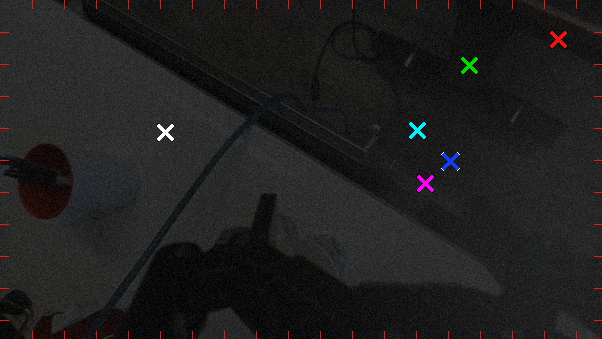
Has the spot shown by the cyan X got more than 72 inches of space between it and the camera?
Nope.

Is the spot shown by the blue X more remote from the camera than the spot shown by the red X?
Yep.

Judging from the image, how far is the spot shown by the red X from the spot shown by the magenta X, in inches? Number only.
29.3

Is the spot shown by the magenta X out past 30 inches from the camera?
Yep.

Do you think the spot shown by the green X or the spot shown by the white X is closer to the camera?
spot shown by the white X

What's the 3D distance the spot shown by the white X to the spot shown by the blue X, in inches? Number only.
39.0

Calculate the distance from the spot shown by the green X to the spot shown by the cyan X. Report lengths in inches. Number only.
16.2

